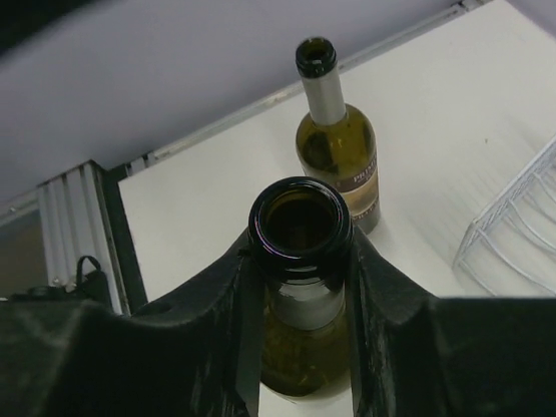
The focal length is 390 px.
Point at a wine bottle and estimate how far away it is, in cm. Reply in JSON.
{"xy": [335, 135], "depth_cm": 32.7}
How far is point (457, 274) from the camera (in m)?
0.465
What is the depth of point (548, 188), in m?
0.496
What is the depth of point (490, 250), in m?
0.473
